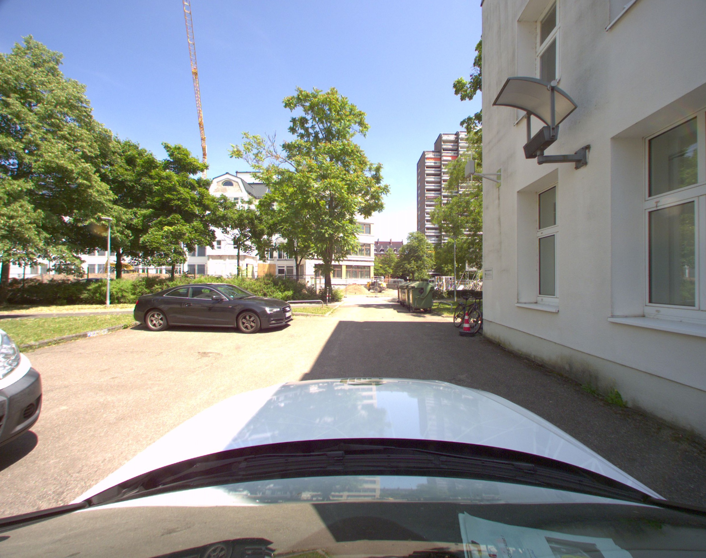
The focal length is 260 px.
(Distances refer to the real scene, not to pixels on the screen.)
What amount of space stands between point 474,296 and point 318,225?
1304cm

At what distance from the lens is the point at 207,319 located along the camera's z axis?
24.2 ft

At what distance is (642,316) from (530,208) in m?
2.82

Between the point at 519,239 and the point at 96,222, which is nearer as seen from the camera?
the point at 519,239

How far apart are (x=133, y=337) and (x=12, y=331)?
5088 mm

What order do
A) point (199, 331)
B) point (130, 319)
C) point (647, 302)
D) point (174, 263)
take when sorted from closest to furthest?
point (647, 302)
point (199, 331)
point (130, 319)
point (174, 263)

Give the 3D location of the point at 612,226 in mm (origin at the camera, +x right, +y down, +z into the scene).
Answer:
(3284, -650, 3405)

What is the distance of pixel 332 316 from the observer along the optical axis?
428 inches

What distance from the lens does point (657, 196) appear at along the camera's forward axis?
3.15 m

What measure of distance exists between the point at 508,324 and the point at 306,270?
4090 cm

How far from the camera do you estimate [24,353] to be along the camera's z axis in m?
2.45

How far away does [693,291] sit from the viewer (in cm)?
281

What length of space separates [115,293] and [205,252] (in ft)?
131

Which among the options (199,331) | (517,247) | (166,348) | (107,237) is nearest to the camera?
(517,247)

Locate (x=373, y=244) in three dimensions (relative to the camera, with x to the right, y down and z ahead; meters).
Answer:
(2.95, -6.25, 50.71)

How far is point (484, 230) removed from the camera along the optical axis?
682cm

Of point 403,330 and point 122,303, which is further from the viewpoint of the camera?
point 122,303

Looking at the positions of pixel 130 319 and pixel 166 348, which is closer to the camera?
pixel 166 348

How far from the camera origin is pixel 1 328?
8.08 ft

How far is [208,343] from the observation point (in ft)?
20.3

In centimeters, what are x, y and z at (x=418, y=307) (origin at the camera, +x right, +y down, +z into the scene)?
(277, 137, 1210)

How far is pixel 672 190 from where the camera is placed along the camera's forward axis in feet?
9.86

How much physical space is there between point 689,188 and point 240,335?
8.33 metres
